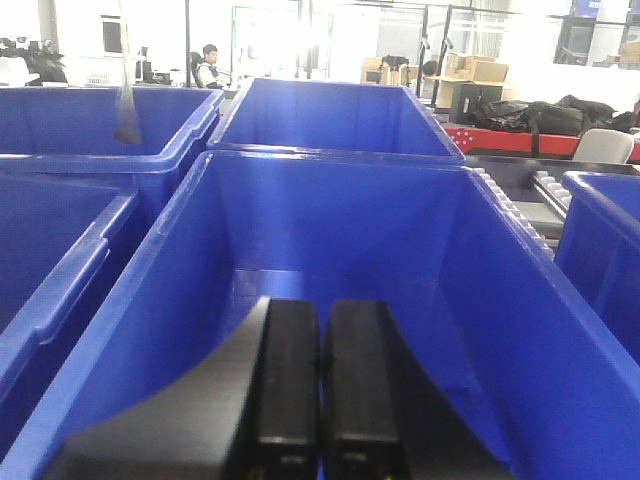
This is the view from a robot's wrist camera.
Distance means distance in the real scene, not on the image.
From point x=426, y=269 to point x=478, y=120 it is 225.4 centimeters.
Looking at point x=463, y=188 and point x=357, y=443, the one further back is point x=463, y=188.
The depth of point x=167, y=225 is 44.2 centimeters.
The 3D distance between point x=548, y=351 and point x=562, y=125 comes to 250.5 centimeters.
